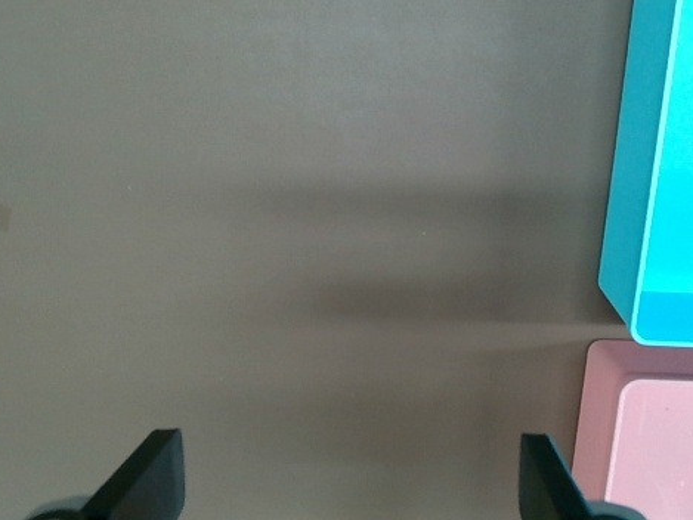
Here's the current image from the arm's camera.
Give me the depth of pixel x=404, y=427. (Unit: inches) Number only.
22.2
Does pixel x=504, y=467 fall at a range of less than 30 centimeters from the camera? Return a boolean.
False
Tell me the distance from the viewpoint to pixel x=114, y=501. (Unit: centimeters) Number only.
12.1
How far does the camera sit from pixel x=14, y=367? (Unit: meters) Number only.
0.578
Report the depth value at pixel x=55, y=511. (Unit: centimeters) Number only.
11.7
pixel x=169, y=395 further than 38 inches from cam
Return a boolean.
False
